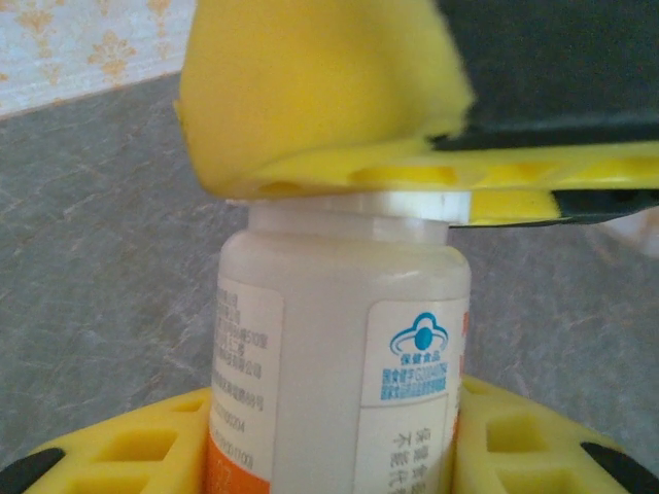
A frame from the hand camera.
Need the farther of the point at x=634, y=265 and the point at x=196, y=422 from the camera. -> The point at x=634, y=265
Which is farther out, the point at x=163, y=368 or the point at x=177, y=73? -> The point at x=177, y=73
What is the depth value of the point at x=289, y=336? -> 5.6 cm
Next: the point at x=604, y=269 or the point at x=45, y=276, which is closer to the camera? -> The point at x=45, y=276
